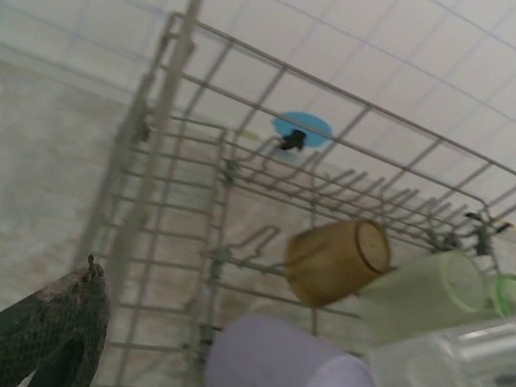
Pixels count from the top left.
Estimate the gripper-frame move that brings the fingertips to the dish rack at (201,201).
Left: 13.2 cm, then down: 22.2 cm, then forward: 33.2 cm.
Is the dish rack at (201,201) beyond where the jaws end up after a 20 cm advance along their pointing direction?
Yes.
